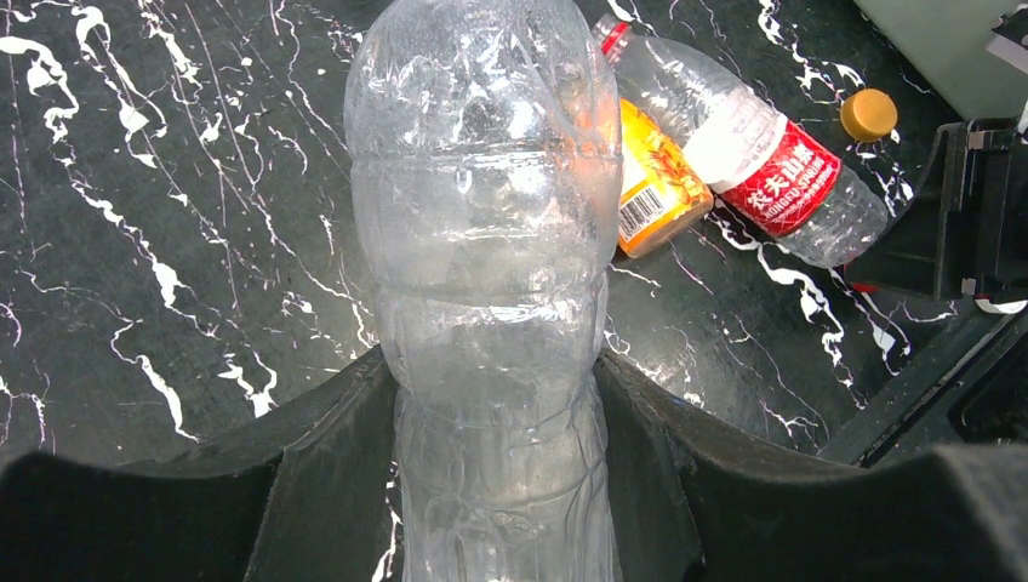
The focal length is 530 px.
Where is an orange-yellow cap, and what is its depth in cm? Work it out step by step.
Position in the image: (868, 108)
Edge pixels: (844, 127), (893, 103)
Size in pixels = sqrt((893 - 844)^2 + (127 - 103)^2) = 55 px
Actual size: about 4.4 cm
Distance = focal length * actual size / size in pixels = 530 * 4.4 / 55 = 42.4 cm
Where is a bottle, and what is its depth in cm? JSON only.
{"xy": [483, 120], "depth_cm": 9.9}
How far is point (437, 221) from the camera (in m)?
0.103
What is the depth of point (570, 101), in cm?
10.4
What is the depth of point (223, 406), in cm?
30.8
